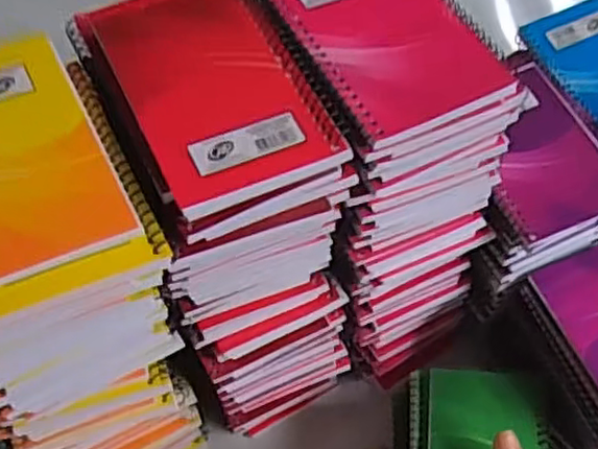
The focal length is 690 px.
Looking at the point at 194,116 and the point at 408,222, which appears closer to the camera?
the point at 194,116

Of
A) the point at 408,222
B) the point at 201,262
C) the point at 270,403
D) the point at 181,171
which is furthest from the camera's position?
the point at 270,403

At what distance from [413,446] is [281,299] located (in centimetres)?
13.8

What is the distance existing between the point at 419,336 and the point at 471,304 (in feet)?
0.165

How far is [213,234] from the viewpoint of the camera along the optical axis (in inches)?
13.16

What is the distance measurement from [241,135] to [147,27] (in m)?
0.086

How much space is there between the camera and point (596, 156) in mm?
443

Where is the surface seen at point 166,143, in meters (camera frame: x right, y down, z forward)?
(-0.057, -0.035, 0.327)

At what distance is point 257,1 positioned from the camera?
1.263ft

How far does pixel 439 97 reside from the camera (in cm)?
34.0

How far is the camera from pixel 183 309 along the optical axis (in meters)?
0.393

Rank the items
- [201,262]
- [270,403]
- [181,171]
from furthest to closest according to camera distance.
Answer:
[270,403] → [201,262] → [181,171]

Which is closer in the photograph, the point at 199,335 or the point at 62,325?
the point at 62,325

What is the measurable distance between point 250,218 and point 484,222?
0.167m

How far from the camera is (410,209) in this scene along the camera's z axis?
39.8 centimetres

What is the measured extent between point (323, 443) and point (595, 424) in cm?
20.9

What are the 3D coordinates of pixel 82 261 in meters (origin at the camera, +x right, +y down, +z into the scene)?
(-0.088, 0.017, 0.305)

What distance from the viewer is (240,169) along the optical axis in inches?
12.72

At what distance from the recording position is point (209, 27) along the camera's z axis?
14.68 inches

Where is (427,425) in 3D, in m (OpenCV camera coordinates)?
(0.088, 0.138, 0.452)

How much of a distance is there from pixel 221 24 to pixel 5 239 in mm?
151

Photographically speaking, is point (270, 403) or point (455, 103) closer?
point (455, 103)

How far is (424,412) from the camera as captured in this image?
0.459 m
